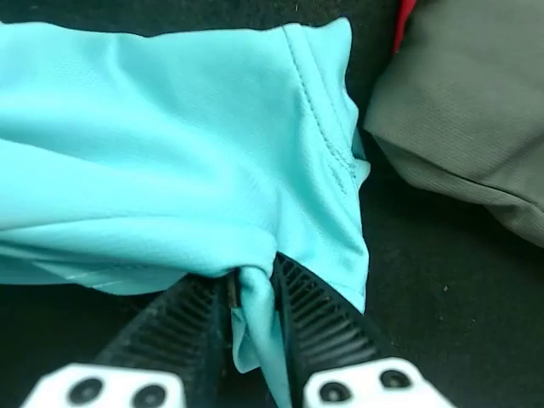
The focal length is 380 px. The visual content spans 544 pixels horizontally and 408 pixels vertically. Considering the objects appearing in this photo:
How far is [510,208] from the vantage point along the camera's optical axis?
161mm

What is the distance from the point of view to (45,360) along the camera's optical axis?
181mm

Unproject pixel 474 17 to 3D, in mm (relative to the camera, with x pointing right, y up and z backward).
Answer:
(77, 67, -143)

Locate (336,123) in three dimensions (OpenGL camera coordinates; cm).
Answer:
(2.6, 2.8, -14.5)

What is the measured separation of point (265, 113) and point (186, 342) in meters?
0.086

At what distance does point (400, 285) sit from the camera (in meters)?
0.192

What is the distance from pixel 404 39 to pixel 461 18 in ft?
0.072

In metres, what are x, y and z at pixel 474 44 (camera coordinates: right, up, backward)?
(0.076, 0.057, -0.143)

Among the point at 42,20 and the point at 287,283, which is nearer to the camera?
the point at 287,283

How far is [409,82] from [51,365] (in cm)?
20.1

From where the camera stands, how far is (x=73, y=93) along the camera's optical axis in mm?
134

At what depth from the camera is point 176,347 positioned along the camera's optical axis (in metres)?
0.089

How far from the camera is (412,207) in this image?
0.190 metres

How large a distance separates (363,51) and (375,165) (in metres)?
0.054

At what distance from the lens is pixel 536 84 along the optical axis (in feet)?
0.465

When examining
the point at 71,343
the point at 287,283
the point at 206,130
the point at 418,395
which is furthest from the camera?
the point at 71,343

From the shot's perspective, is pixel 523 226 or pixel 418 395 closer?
pixel 418 395

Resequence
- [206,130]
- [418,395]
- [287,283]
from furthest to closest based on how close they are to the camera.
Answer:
1. [206,130]
2. [287,283]
3. [418,395]

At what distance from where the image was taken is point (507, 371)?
199 mm

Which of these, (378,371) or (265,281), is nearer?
(378,371)

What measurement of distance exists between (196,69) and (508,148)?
12.0cm

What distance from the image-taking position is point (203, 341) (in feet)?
0.300
